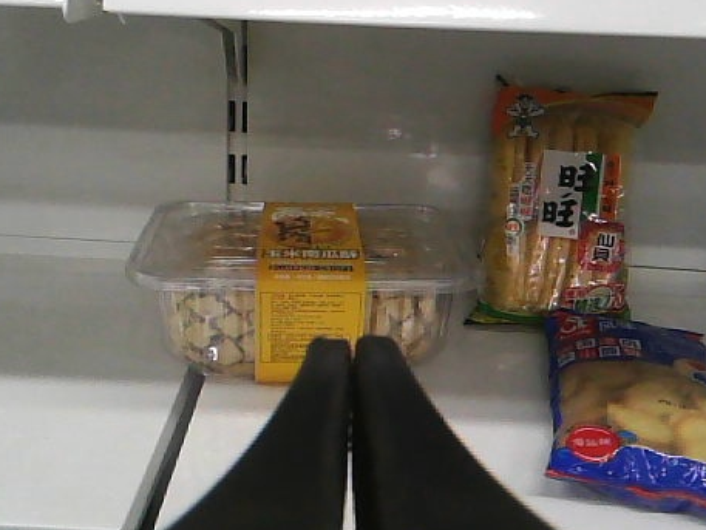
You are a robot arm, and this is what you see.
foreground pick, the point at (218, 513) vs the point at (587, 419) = the point at (218, 513)
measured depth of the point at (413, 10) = 10.6 in
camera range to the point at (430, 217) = 24.7 in
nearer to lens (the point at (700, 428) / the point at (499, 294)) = the point at (700, 428)
